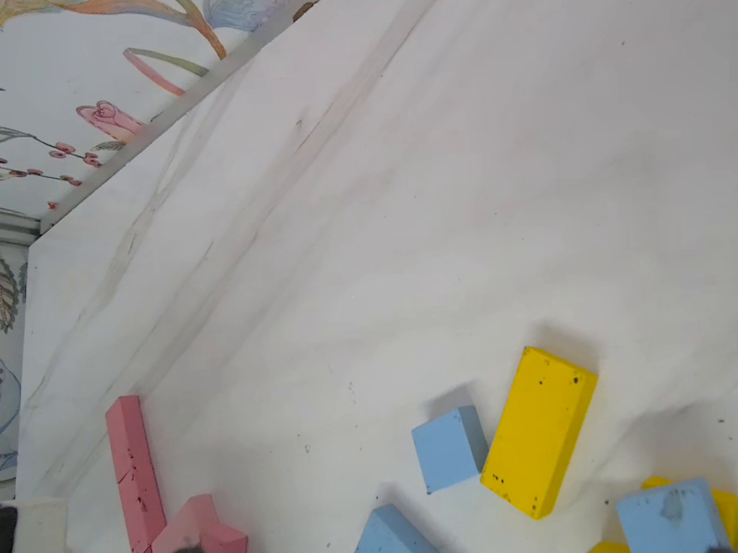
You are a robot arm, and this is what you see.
**Question:** From this vantage point, how far off is pixel column 293, row 454? A rough figure will do.
**Answer:** 32 cm

**Question:** which is deeper pixel column 112, row 326 or pixel column 619, row 198
**Answer:** Pixel column 112, row 326

**Question:** Let me know the depth of pixel column 520, row 38. A rough figure will do.
**Answer:** 25 cm

**Question:** Pixel column 581, row 324 or pixel column 115, row 298, which one's closer?
**Answer:** Pixel column 581, row 324

**Question:** Is pixel column 177, row 546 nearer than 20 cm to the camera or not?
**Answer:** No

